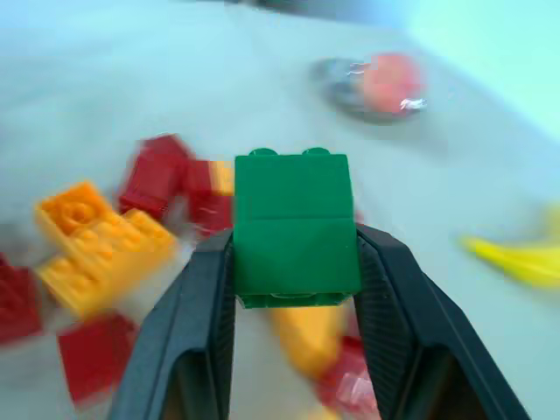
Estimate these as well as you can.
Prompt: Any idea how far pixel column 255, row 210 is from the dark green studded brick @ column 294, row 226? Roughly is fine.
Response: About 1 cm apart.

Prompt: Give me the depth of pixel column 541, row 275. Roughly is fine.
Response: Around 26 cm.

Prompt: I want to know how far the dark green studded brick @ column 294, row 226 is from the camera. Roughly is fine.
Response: It's roughly 9 cm from the lens.

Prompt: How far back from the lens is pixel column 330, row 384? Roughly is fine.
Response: I'd estimate 16 cm.

